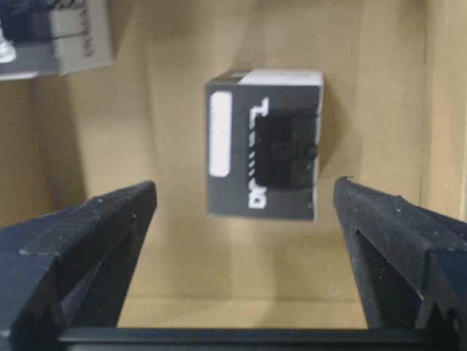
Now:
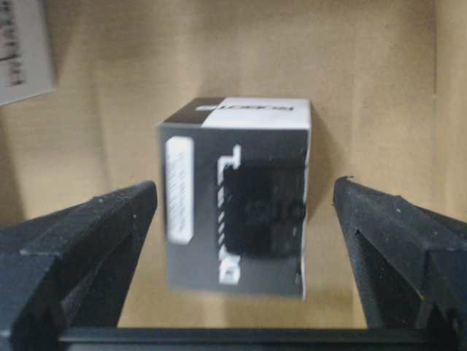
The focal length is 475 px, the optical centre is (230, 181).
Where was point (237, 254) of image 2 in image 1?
[264, 185]
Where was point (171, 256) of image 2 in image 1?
[211, 187]
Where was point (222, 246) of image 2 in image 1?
[252, 178]
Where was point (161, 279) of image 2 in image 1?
[195, 224]
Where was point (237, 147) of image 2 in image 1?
[265, 99]
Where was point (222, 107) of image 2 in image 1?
[253, 73]
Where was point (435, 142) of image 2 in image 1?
[425, 108]
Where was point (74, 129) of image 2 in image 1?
[127, 96]
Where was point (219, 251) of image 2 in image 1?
[249, 182]
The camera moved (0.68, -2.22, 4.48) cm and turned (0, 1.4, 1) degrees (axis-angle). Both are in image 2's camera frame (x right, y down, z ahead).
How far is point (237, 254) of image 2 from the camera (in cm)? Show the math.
In image 1: (264, 185)
Lens distortion: small
Without the rotation = (264, 185) rotated by (0, -1.4, -1) degrees = (252, 185)
Shift in y = 185 - 254 = -69 px
Pixels from centre = 185 - 181 = 4 px
Depth = (focal length × move down - pixels from centre × move ahead) / shift = (475 × (-2.22) - 4 × 4.48) / (-69) = (-1054.5 - 17.92) / (-69) = -1072.42 / (-69) = 15.5 cm
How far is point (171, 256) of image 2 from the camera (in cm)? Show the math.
In image 1: (211, 187)
Lens distortion: small
Without the rotation = (211, 187) rotated by (0, -1.4, -1) degrees = (199, 187)
Shift in y = 187 - 256 = -69 px
Pixels from centre = 187 - 181 = 6 px
Depth = (focal length × move down - pixels from centre × move ahead) / shift = (475 × (-2.22) - 6 × 4.48) / (-69) = (-1054.5 - 26.88) / (-69) = -1081.38 / (-69) = 15.7 cm
